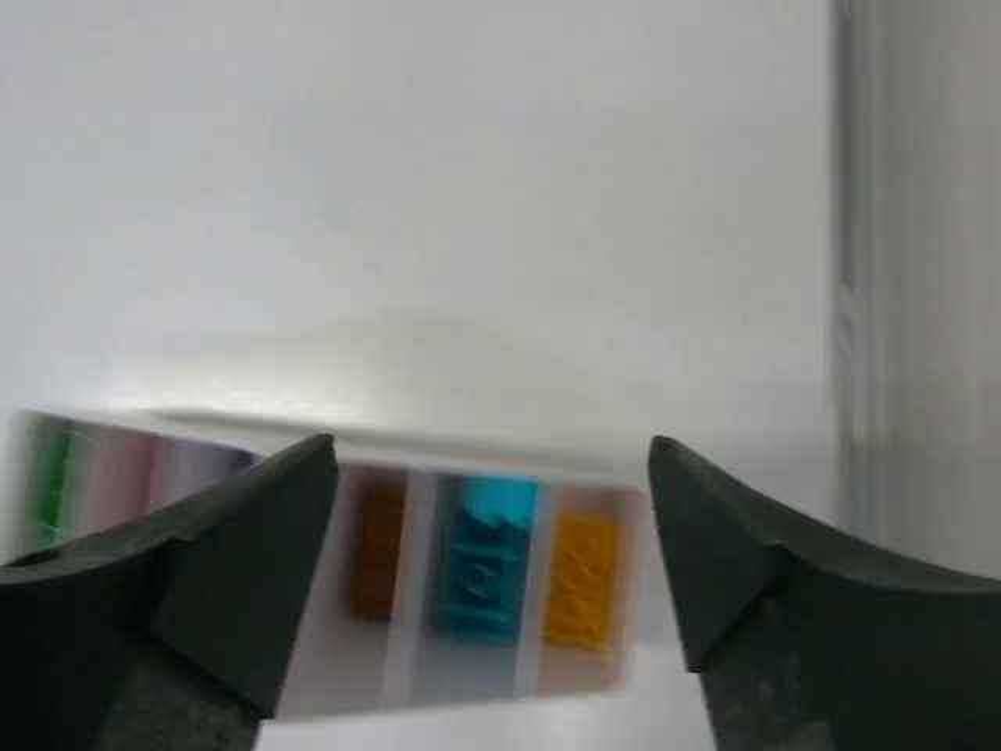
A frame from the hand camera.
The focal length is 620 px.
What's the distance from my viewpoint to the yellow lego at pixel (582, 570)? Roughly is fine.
Close to 33 centimeters.
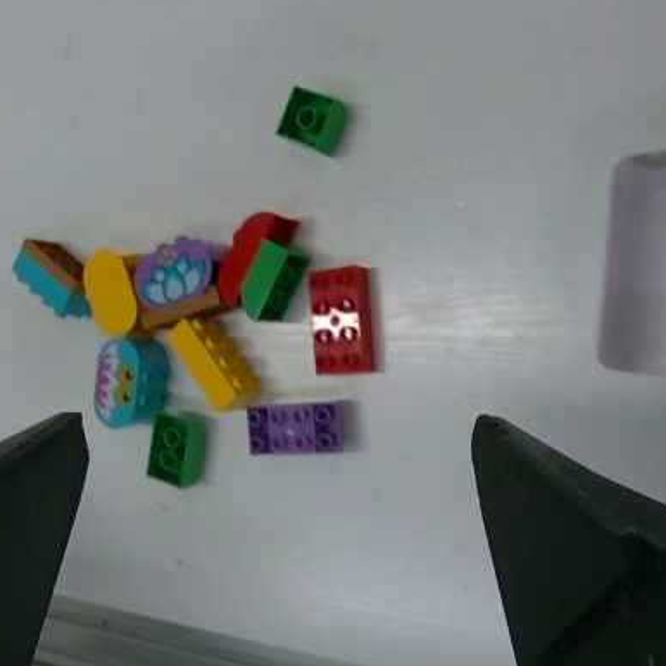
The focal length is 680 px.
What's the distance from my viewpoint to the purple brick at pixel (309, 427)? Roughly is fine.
Close to 41 centimeters.
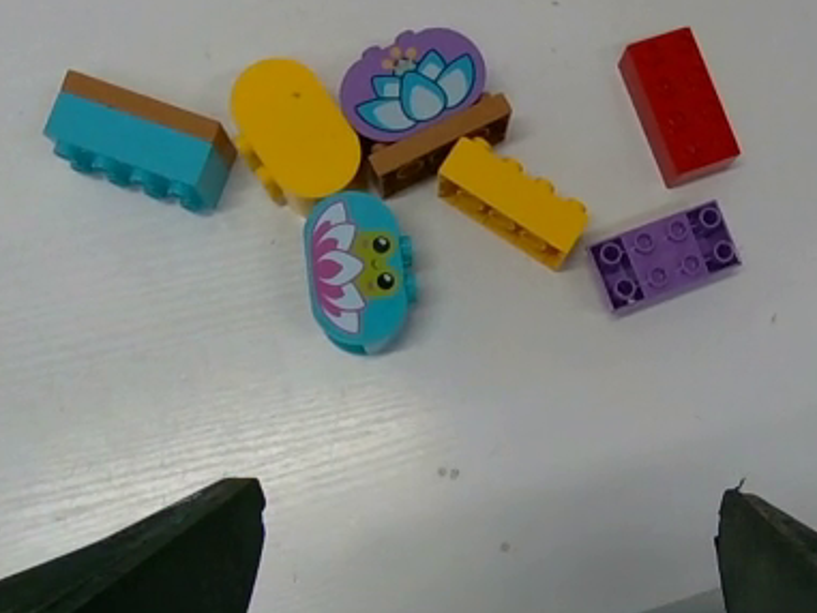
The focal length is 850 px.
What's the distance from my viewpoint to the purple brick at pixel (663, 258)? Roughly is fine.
Close to 37 centimeters.
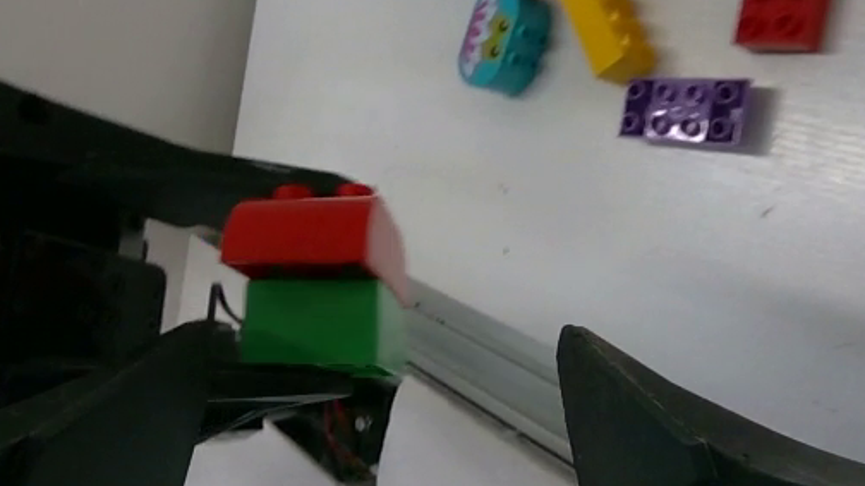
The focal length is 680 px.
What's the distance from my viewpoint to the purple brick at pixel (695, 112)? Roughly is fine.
Close to 32 centimeters.
